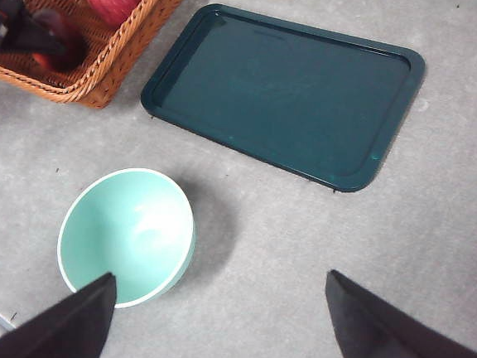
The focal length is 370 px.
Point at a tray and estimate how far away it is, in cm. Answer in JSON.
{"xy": [309, 99], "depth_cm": 38.2}
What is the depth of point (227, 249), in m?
0.35
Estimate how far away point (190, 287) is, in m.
0.34
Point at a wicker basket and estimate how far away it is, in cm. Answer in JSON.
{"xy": [92, 84], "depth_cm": 38.6}
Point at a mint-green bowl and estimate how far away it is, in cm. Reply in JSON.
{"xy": [128, 227], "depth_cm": 37.8}
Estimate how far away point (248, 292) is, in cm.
32.7
